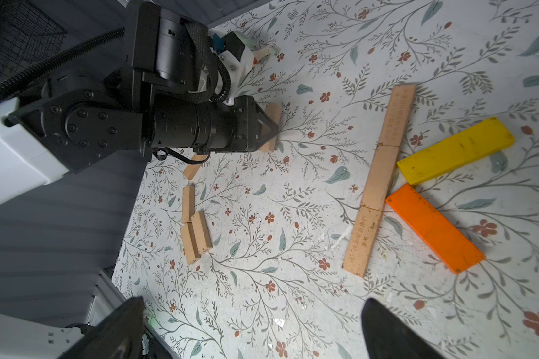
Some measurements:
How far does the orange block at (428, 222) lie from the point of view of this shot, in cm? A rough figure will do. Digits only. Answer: 23
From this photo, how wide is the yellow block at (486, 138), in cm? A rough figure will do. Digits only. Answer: 3
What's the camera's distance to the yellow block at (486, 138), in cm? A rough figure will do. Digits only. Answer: 22
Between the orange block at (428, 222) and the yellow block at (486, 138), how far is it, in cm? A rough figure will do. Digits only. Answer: 9
